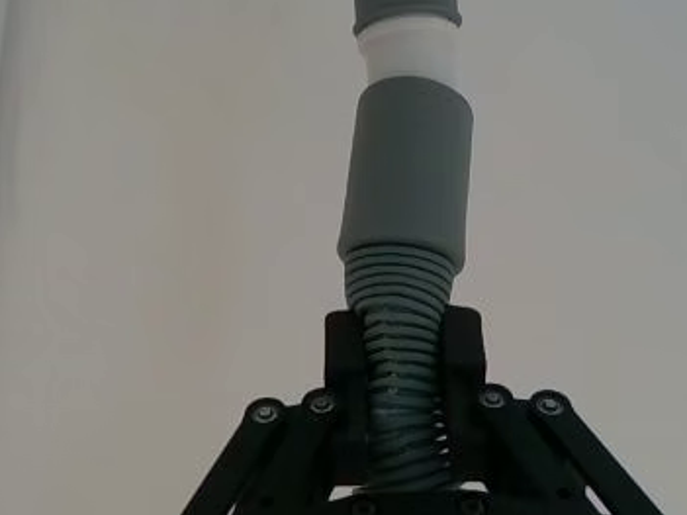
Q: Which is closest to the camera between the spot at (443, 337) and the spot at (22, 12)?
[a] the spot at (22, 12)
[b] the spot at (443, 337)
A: b
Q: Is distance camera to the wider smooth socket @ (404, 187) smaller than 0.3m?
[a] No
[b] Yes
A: b
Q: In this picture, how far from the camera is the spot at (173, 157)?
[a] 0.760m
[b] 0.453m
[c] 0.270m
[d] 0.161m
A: b
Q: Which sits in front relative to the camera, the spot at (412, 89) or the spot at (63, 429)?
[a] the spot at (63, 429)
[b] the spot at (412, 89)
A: b
